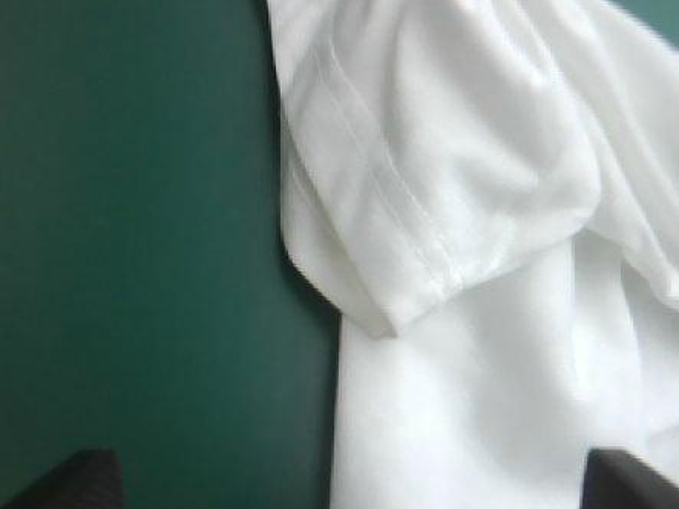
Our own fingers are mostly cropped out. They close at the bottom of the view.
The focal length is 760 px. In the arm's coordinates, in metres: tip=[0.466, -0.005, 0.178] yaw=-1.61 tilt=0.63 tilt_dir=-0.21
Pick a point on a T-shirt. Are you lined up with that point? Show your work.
T-shirt: at (520, 213)
Where the gripper would land, going straight down: (314, 501)
Gap right in the image ≈ 0.057 m
Gap up in the image ≈ 0.076 m
Image right, in the arm's axes = (cos(yaw), sin(yaw)) = (cos(-1.61), sin(-1.61)) = (-0.039, -0.999)
Image up, in the arm's axes = (-sin(yaw), cos(yaw)) = (0.999, -0.039)
Move = gap right * image right + gap up * image up = 0.057 * (-0.039, -0.999) + 0.076 * (0.999, -0.039) = (0.074, -0.060) m
Goal = tip + move = (0.466, -0.005) + (0.074, -0.060) = (0.540, -0.065) m
Length of the move = sqrt(0.074^2 + (-0.060)^2) = 0.095 m
Lined up (within 0.02 m)? 0.095 >= 0.02, so no
